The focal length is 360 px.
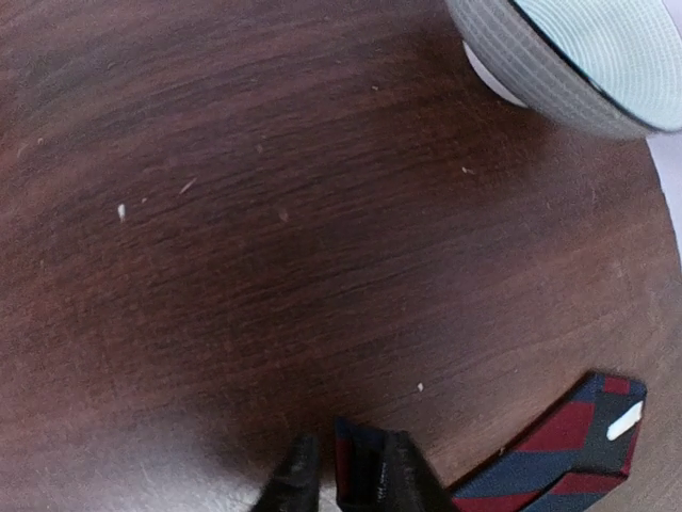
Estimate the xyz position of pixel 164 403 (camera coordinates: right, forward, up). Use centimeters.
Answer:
(-5.7, 9.7, -4.7)

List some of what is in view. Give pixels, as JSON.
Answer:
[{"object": "tie", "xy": [362, 464]}]

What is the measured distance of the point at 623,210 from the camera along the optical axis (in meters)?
0.14

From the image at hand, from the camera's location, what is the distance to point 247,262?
0.11 metres

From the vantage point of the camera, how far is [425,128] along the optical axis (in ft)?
0.39

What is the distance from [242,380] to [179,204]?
57mm

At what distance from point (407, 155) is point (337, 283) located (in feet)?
0.16

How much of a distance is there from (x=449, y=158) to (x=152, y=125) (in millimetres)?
102

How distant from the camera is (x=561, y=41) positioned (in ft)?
0.39

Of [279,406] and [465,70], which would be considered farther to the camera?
[465,70]

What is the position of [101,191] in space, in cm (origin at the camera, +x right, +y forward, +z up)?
(-8.0, 9.9, 2.0)

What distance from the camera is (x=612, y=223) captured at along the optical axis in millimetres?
134

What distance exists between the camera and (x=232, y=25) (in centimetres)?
11.1

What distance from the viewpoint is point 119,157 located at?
0.330 ft

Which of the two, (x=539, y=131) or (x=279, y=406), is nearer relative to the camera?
(x=279, y=406)

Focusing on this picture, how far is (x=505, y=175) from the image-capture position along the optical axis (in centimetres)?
12.4

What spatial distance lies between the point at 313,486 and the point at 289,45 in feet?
0.44
